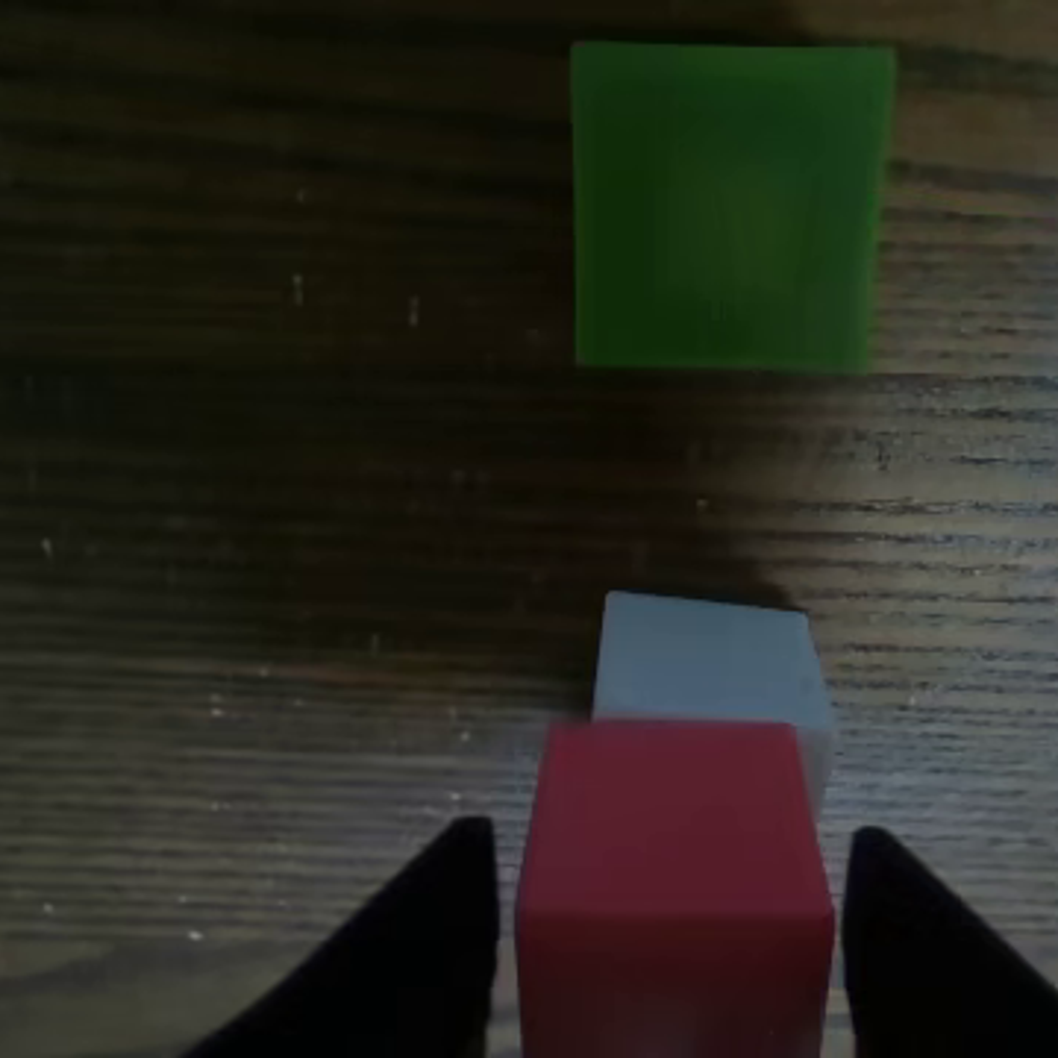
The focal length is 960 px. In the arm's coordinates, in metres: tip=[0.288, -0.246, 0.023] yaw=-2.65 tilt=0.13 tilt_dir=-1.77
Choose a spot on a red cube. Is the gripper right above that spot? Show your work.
Red cube: pixel (677, 900)
Where the gripper would land: (655, 709)
Gap right in the image ≈ 0.001 m
Gap up in the image ≈ 0.014 m (measured in the arm's xy plane; from this camera angle, the point appears below the landing spot)
Image right, in the arm's axes = (cos(yaw), sin(yaw)) = (cos(-2.65), sin(-2.65)) = (-0.882, -0.472)
Image up, in the arm's axes = (-sin(yaw), cos(yaw)) = (0.472, -0.882)
Move = gap right × image right + gap up × image up = 0.001 × (-0.882, -0.472) + 0.014 × (0.472, -0.882) = (0.006, -0.013) m
Target = tip + move = (0.288, -0.246) + (0.006, -0.013) = (0.294, -0.259) m
Distance to move = √(0.006² + (-0.013)²) = 0.014 m
Lined up (within 0.02 m)? 0.014 < 0.02, so yes
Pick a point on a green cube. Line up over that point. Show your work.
Green cube: pixel (727, 201)
Where the gripper would land: (655, 709)
Gap right in the image ≈ 0.005 m
Gap up in the image ≈ 0.065 m
Image right, in the arm's axes = (cos(yaw), sin(yaw)) = (cos(-2.65), sin(-2.65)) = (-0.882, -0.472)
Image up, in the arm's axes = (-sin(yaw), cos(yaw)) = (0.472, -0.882)
Move = gap right × image right + gap up × image up = 0.005 × (-0.882, -0.472) + 0.065 × (0.472, -0.882) = (0.026, -0.060) m
Target = tip + move = (0.288, -0.246) + (0.026, -0.060) = (0.314, -0.306) m
Distance to move = √(0.026² + (-0.060)²) = 0.065 m
Lined up before moving (within 0.02 m)? 0.065 ≥ 0.02, so no
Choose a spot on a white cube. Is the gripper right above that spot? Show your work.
White cube: pixel (715, 674)
Where the gripper would land: (655, 709)
Gap right in the image ≈ 0.006 m
Gap up in the image ≈ 0.016 m
Image right, in the arm's axes = (cos(yaw), sin(yaw)) = (cos(-2.65), sin(-2.65)) = (-0.882, -0.472)
Image up, in the arm's axes = (-sin(yaw), cos(yaw)) = (0.472, -0.882)
Move = gap right × image right + gap up × image up = 0.006 × (-0.882, -0.472) + 0.016 × (0.472, -0.882) = (0.002, -0.017) m
Target = tip + move = (0.288, -0.246) + (0.002, -0.017) = (0.290, -0.263) m
Distance to move = √(0.002² + (-0.017)²) = 0.017 m
Lined up (within 0.02 m)? 0.017 < 0.02, so yes
